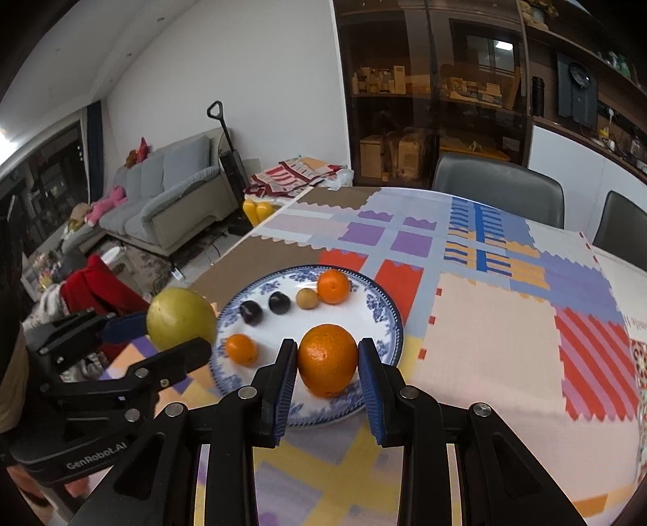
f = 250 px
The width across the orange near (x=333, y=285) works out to 1.5 in.
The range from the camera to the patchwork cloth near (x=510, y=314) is 10.0 in.
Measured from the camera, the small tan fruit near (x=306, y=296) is 11.5 in away.
